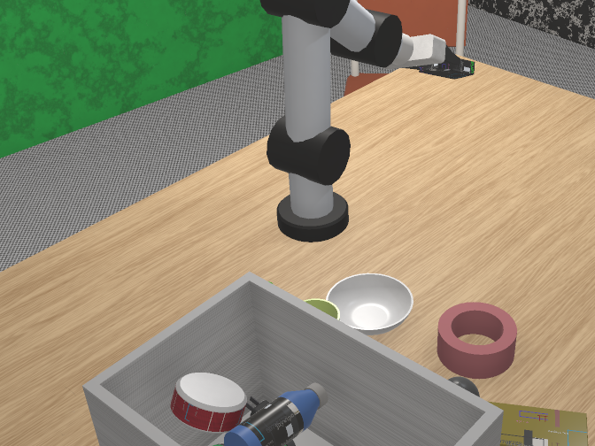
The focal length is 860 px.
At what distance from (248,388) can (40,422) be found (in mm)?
299

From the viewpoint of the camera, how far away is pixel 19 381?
1289mm

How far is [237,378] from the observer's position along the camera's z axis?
115.6 centimetres

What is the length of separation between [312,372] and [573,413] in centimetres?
33.1

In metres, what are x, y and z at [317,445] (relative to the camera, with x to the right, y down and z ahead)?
(0.027, 0.297, 1.148)

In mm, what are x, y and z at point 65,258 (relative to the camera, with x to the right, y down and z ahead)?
(-410, 63, 1535)

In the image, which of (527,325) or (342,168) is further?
(342,168)

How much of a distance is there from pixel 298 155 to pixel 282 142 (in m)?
0.04

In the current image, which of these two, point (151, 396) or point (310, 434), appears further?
point (310, 434)

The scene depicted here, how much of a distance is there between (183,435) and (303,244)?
0.50 metres

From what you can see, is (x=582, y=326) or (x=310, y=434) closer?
(x=310, y=434)

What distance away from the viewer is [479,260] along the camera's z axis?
1456 mm

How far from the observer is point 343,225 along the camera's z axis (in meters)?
1.54

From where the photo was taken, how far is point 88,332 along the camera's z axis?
137.0 centimetres

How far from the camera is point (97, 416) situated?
0.98 m

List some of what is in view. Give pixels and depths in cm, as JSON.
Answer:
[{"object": "box", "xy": [450, 69], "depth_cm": 178.4}, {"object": "bottle", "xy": [279, 419], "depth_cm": 99.0}, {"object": "bowl", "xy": [371, 302], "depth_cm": 137.9}]

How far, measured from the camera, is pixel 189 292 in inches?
56.52

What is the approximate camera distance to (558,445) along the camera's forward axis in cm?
102.7
